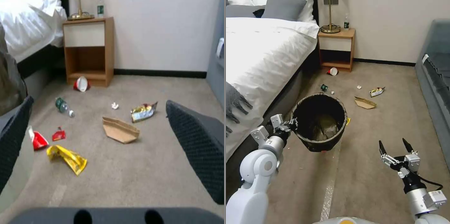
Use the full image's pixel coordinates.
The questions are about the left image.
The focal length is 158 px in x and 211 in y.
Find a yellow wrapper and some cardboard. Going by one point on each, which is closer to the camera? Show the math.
Yellow wrapper: at (66, 158), depth ~ 67.4 cm
Cardboard: at (120, 130), depth ~ 81.3 cm
Comparison: 67.4 < 81.3
Closer: yellow wrapper
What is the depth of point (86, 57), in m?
1.560
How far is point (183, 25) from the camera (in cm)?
127.7
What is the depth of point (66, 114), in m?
1.040
